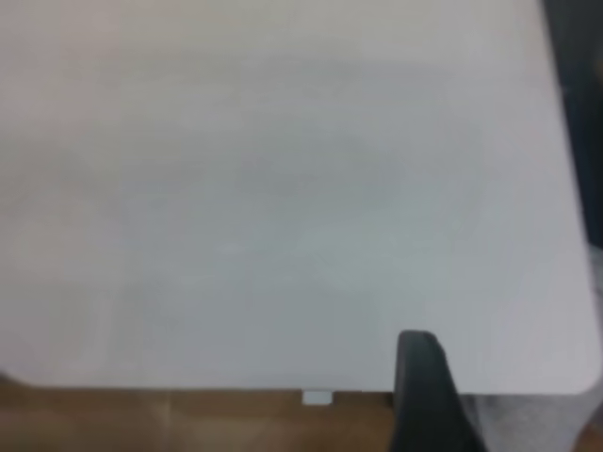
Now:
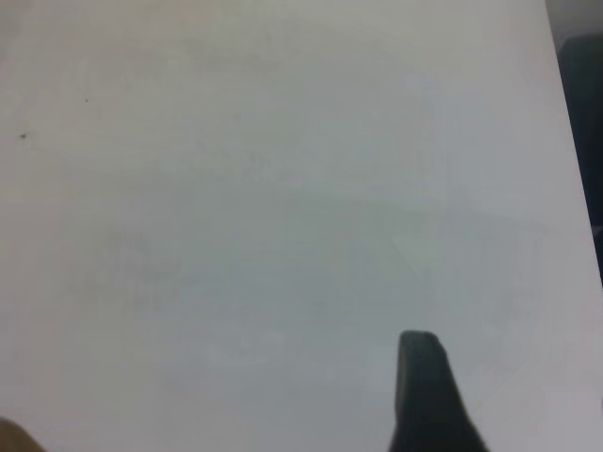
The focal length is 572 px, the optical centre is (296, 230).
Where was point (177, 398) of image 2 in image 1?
[142, 316]
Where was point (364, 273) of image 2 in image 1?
[331, 171]
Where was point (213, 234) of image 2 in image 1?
[163, 135]
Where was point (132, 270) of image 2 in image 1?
[77, 182]
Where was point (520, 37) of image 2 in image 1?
out of view
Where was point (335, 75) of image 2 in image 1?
out of view
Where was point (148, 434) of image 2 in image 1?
[115, 354]
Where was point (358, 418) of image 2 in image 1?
[330, 322]
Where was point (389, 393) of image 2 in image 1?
[360, 294]
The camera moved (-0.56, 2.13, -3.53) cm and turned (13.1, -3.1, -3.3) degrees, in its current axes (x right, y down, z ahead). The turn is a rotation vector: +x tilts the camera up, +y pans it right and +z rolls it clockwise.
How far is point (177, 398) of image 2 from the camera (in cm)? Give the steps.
In image 1: (142, 316)
Lens distortion: small
Corrected for the turn = (142, 316) rotated by (-13.1, 3.1, 3.3) degrees = (158, 446)
Parallax in y = 446 - 398 = 48 px
Pixels from centre = 446 - 230 = 216 px
Depth = (focal length * move down - pixels from centre * move ahead) / parallax = (572 * 2.13 - 216 * (-3.53)) / 48 = (1218.36 - (-762.48)) / 48 = 1980.84 / 48 = 41.3 cm
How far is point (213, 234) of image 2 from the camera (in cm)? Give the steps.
In image 1: (163, 135)
Lens distortion: small
Corrected for the turn = (163, 135) rotated by (-13.1, 3.1, 3.3) degrees = (199, 261)
Parallax in y = 261 - 234 = 27 px
Pixels from centre = 261 - 230 = 31 px
Depth = (focal length * move down - pixels from centre * move ahead) / parallax = (572 * 2.13 - 31 * (-3.53)) / 27 = (1218.36 - (-109.43)) / 27 = 1327.79 / 27 = 49.2 cm
